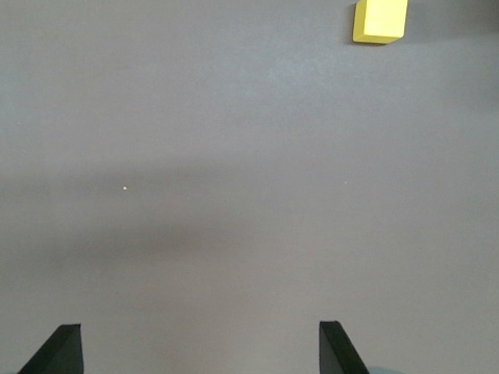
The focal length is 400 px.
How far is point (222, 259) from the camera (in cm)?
58.6
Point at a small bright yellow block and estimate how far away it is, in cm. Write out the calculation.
Pixel: (381, 11)
Edges: (355, 16), (405, 20)
Apparent size = sqrt((405 - 355)^2 + (20 - 16)^2) = 50 px
True size: about 6.0 cm
Distance from the camera = focal length * true size / apparent size = 400 * 6.0 / 50 = 48.0 cm
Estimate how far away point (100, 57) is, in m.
0.54
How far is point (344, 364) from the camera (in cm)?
11.9
